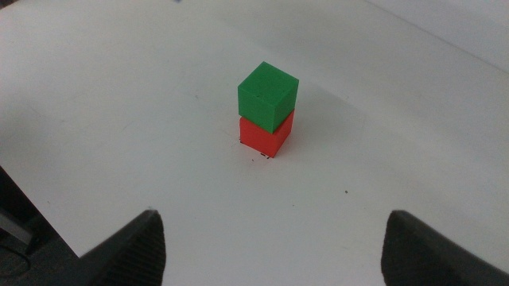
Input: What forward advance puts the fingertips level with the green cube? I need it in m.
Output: 0.288 meters
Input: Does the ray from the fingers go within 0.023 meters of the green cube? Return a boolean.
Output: true
